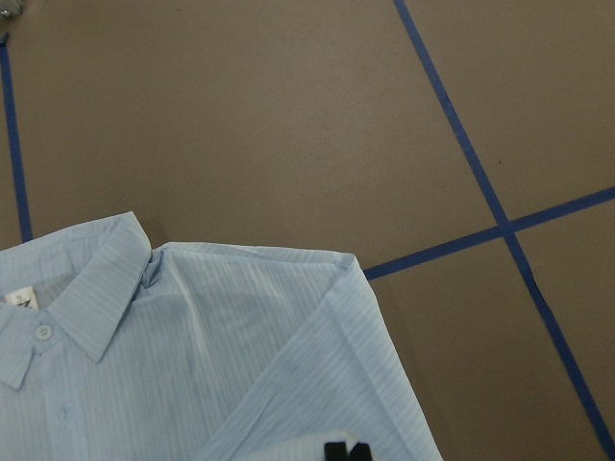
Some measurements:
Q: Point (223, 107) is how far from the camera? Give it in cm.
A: About 42.2 cm
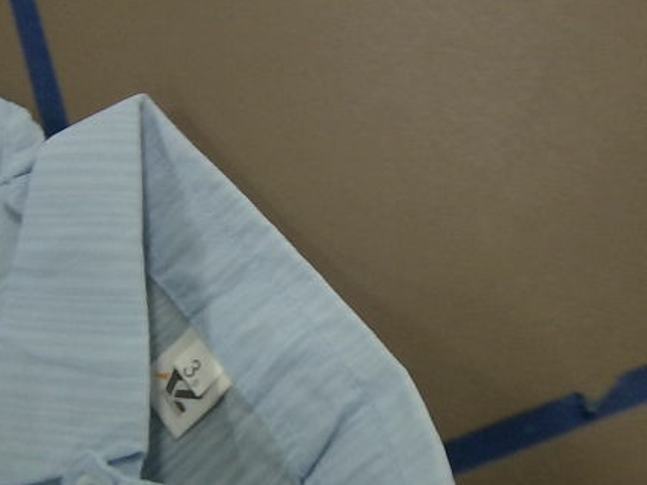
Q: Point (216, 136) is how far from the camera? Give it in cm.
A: About 24.4 cm
